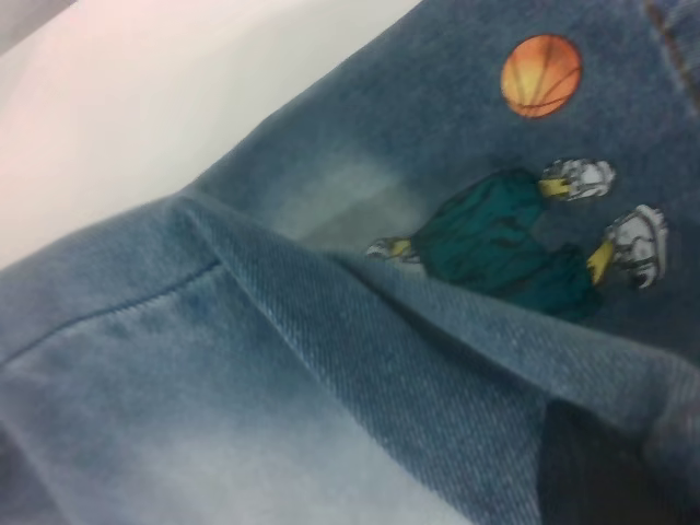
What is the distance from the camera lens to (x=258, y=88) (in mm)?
359

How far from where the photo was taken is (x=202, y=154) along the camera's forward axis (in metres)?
0.400

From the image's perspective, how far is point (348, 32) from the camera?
0.310 m

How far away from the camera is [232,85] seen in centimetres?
37.5

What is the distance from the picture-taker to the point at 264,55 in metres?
0.353

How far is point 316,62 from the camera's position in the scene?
1.068ft

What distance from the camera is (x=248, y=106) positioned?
1.197ft

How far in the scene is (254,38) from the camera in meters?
0.359
